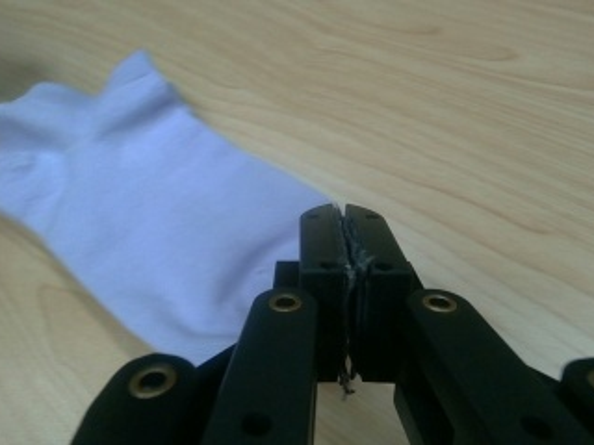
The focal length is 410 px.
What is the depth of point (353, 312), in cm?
8.2
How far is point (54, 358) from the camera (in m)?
0.142
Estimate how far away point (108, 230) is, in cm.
16.6
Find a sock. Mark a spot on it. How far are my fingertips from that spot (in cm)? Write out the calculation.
Where the fingertips would meet: at (330, 245), depth: about 11.2 cm
Sock: at (164, 214), depth: about 16.8 cm
Forward = object depth - fingertip depth = 16.8 - 11.2 = 5.6 cm
Right of the fingertips: about -6.4 cm
Down from the fingertips: about -1.0 cm
Total distance = sqrt(forward^2 + right^2 + down^2) = sqrt(5.6^2 + (-6.4)^2 + (-1.0)^2) = 8.6 cm
